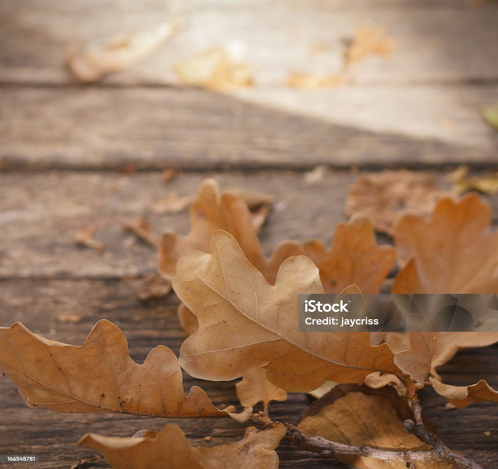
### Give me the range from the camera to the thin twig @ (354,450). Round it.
~26 centimetres

